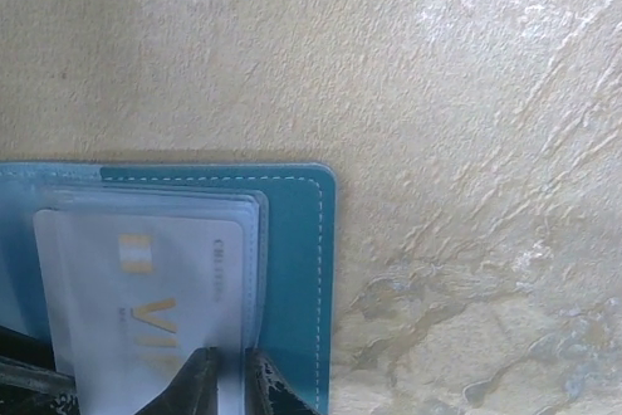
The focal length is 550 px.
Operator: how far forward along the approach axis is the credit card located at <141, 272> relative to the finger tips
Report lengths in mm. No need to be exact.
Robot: 16 millimeters.
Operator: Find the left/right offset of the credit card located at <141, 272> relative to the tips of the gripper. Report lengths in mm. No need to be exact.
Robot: 24 millimeters to the left.
